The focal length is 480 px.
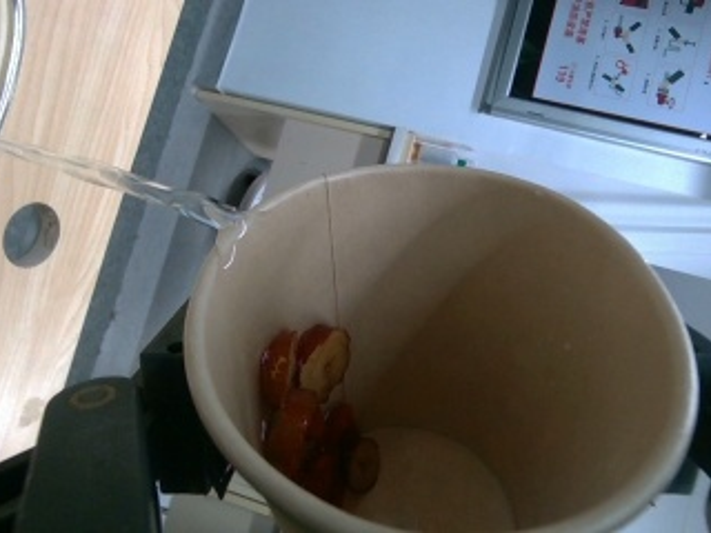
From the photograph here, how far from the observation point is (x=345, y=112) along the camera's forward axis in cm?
148.8

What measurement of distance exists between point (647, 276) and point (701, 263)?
217.4 centimetres

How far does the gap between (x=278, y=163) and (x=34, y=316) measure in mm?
1198

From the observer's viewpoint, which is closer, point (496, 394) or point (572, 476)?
point (572, 476)

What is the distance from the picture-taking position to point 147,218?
4.902ft

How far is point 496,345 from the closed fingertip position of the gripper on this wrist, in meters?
0.03

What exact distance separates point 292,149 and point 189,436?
1508 mm

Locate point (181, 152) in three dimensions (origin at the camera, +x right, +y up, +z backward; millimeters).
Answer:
(-562, 370, -1571)

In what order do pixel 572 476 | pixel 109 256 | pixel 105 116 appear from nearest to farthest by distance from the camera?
pixel 572 476 < pixel 105 116 < pixel 109 256

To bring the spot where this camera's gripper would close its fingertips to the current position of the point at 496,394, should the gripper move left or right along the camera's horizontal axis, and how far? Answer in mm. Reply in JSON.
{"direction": "right", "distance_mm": 24}

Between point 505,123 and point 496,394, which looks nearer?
point 496,394

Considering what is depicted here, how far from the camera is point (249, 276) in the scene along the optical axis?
86 mm

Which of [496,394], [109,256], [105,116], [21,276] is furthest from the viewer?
[109,256]

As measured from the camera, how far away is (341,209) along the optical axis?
9.6cm

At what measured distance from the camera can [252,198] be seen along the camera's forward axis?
80.38 inches

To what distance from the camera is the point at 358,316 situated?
0.394 ft

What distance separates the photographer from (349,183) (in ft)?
0.31

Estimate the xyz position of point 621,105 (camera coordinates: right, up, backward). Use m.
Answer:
(0.765, 0.465, -1.363)

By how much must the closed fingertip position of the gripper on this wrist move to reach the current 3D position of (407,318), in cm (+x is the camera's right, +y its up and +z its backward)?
(0.2, -0.7, -1.4)

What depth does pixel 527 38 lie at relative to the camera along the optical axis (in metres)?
1.41

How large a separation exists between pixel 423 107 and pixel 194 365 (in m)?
1.49

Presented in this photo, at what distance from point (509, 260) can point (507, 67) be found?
1.50m

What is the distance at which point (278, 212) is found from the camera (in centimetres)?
8.8

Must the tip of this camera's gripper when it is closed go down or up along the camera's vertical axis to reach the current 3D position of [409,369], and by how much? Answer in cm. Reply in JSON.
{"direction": "down", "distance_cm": 2.3}

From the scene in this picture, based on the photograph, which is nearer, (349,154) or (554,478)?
(554,478)

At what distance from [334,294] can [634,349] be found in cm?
6.1

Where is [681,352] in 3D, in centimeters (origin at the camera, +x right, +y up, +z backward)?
(4.6, -1.2, -6.7)
